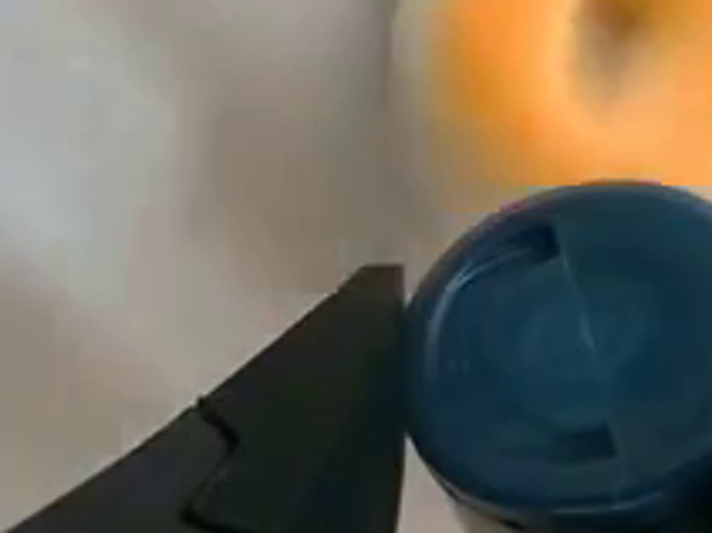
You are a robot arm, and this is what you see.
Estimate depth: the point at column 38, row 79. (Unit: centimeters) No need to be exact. Looks like 22 centimeters.
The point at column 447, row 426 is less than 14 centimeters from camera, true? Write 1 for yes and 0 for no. 1
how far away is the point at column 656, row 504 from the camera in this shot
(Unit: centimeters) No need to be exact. Estimated at 8 centimeters.
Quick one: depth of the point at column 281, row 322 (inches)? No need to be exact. 9 inches or so.
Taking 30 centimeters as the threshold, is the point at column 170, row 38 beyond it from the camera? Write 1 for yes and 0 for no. 0
